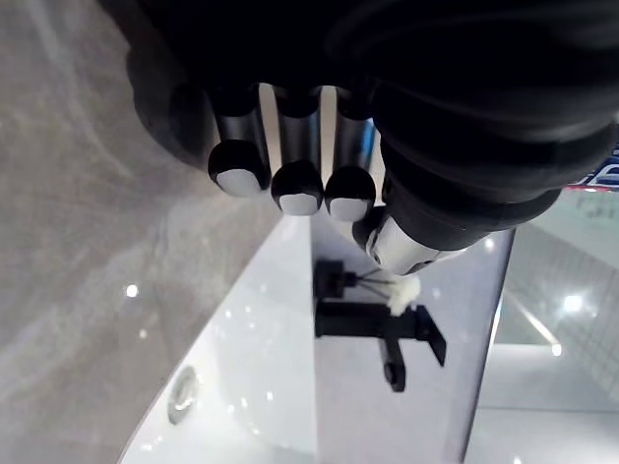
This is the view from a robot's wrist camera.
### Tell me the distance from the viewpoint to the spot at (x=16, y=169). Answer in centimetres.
6.6 centimetres.

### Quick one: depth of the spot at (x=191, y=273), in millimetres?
138 millimetres.

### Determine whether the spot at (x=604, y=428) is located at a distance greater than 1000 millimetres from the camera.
Nope.

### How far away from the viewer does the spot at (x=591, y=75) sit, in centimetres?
3.9 centimetres.

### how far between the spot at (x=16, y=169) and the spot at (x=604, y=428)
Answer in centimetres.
82.4 centimetres.

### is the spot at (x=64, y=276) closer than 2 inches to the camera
Nope.

